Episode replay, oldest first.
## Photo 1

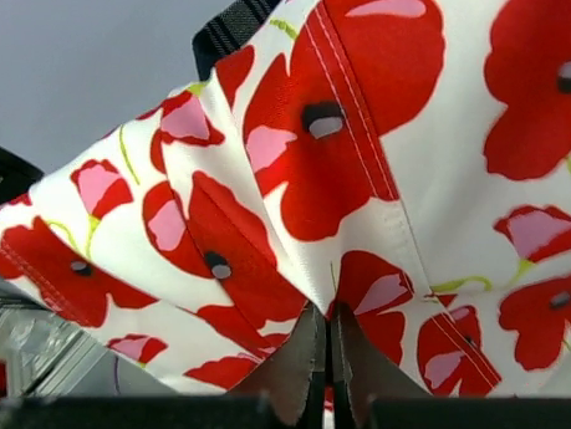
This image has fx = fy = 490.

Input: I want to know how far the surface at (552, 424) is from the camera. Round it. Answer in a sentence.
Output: I'd estimate 3 cm.
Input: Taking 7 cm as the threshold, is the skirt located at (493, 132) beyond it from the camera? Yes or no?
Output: Yes
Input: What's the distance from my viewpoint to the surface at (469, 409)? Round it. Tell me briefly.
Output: 3 cm, roughly.
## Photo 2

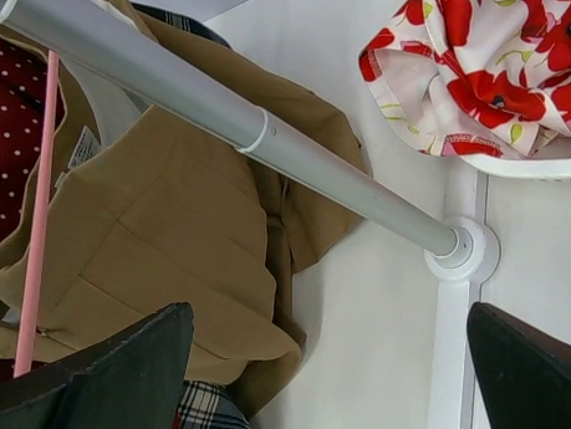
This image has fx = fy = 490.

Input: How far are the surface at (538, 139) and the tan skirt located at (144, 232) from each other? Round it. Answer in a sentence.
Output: That's roughly 29 cm.
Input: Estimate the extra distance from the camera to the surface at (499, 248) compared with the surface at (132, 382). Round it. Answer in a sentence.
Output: It's 28 cm deeper.
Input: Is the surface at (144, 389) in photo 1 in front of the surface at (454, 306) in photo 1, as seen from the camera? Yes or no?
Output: No
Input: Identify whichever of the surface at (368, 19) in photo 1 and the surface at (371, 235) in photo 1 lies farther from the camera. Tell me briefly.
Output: The surface at (371, 235) in photo 1, by depth.
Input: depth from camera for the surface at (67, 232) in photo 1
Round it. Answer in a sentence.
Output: The surface at (67, 232) in photo 1 sits about 18 cm away.
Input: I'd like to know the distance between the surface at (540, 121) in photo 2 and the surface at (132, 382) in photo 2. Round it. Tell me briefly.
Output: Around 32 cm, point to point.
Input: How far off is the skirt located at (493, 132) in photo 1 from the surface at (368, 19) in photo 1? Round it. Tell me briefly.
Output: Close to 5 cm.
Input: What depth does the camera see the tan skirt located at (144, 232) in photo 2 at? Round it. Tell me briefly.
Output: 32 cm.
